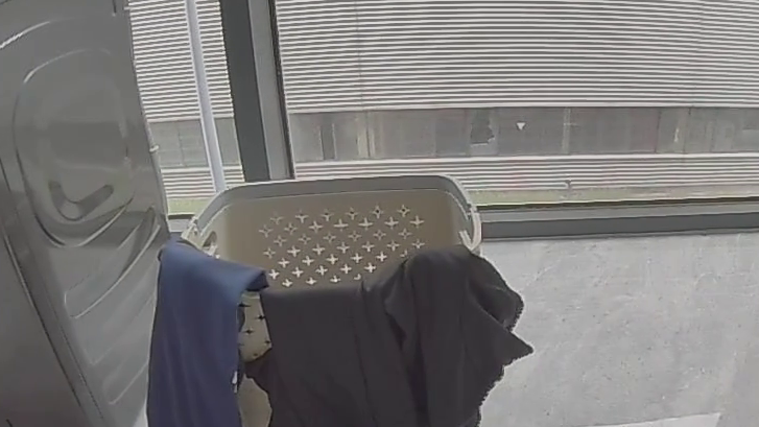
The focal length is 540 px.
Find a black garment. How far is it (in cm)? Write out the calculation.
Pixel: (378, 365)
Edge pixels: (272, 404), (522, 341)
Size in the image = sqrt((522 - 272)**2 + (404 - 341)**2) = 258 px
Physical size ~ 31.1 cm
Distance = focal length * physical size / size in the image = 540 * 31.1 / 258 = 65.1 cm
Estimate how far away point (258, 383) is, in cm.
63.8
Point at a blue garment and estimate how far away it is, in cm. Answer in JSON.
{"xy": [190, 399], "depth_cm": 57.6}
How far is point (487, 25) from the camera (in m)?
1.22
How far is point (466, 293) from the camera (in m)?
0.59
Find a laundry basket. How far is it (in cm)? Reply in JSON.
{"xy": [308, 232], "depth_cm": 84.2}
